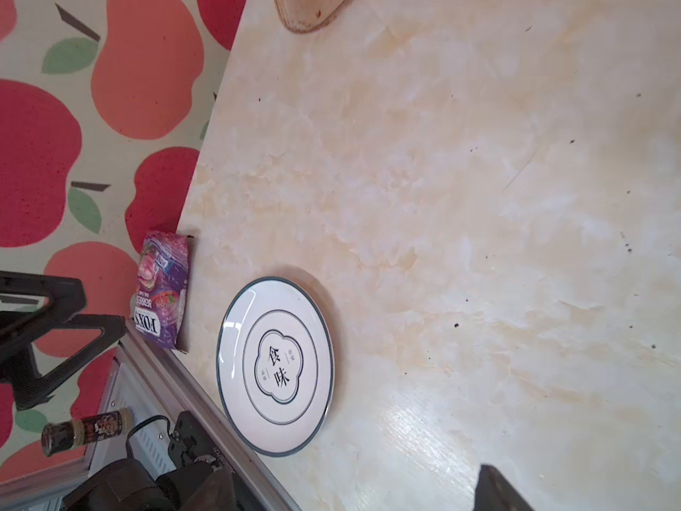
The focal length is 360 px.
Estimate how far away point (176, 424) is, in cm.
51.0
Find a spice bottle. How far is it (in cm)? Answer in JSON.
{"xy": [85, 429], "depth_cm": 53.2}
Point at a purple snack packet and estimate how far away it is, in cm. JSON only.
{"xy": [162, 292], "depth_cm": 50.1}
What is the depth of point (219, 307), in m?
0.481
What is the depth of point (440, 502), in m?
0.302
